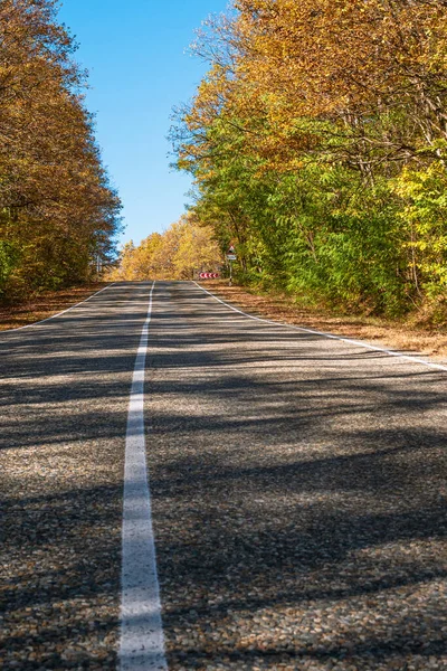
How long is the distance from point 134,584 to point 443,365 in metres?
7.78

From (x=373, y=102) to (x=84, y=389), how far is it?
11.1 metres

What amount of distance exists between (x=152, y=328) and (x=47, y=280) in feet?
89.8

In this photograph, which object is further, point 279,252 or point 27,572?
point 279,252

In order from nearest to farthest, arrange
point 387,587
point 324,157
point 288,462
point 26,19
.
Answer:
1. point 387,587
2. point 288,462
3. point 324,157
4. point 26,19

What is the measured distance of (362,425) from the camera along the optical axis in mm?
5801

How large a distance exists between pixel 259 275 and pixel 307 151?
55.4 feet

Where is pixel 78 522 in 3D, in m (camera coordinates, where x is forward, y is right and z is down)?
(3.50, -0.71, 0.91)

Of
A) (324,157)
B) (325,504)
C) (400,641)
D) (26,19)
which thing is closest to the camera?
(400,641)

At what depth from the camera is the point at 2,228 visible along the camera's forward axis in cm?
2909

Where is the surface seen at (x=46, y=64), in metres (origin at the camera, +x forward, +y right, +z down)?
(23.97, -5.93, -9.07)

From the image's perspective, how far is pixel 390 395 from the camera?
7.31 metres

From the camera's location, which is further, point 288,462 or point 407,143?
point 407,143

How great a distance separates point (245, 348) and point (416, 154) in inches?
259

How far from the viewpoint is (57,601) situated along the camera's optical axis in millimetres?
2602

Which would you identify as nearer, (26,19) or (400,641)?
(400,641)

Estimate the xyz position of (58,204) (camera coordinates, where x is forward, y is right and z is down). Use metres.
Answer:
(25.92, -5.96, -4.75)

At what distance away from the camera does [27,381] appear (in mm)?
8586

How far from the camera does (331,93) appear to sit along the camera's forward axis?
1477cm

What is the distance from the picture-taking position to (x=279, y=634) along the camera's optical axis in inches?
91.7

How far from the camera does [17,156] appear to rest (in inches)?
891

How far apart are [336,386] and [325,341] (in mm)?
5789

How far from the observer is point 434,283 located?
1706 centimetres
